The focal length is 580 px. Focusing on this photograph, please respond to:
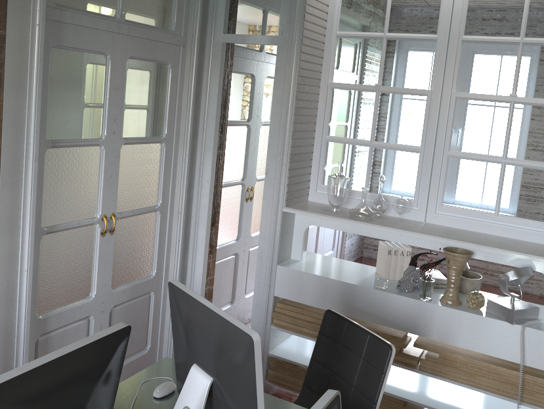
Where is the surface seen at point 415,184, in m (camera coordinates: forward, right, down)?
(3.38, 0.83, -0.12)

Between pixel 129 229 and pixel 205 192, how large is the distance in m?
0.57

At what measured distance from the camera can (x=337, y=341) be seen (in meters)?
2.58

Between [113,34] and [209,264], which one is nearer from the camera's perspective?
[113,34]

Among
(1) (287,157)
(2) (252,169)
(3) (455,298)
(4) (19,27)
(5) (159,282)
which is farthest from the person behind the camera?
(2) (252,169)

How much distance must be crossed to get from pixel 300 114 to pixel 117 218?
1.19 metres

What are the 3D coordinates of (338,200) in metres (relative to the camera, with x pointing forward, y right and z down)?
(3.39, 0.39, -0.02)

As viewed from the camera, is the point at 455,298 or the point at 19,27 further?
the point at 455,298

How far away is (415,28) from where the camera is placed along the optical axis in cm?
328

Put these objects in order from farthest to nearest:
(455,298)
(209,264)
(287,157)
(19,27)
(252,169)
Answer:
(252,169) > (209,264) > (287,157) > (455,298) > (19,27)

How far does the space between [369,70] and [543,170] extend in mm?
1100

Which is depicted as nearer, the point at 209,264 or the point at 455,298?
the point at 455,298

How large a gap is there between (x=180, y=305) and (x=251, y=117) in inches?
103

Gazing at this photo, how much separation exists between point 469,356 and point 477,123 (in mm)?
1229

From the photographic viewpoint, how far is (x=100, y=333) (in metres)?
1.47

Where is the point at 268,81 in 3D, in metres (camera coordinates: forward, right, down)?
(4.44, -0.03, -0.95)

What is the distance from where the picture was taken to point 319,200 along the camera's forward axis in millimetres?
3652

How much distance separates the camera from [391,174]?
11.3ft

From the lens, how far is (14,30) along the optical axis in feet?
7.57

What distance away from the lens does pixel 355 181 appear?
356cm

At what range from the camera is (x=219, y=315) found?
1675 mm

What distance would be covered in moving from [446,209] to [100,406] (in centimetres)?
234

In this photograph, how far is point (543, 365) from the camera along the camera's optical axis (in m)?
2.87
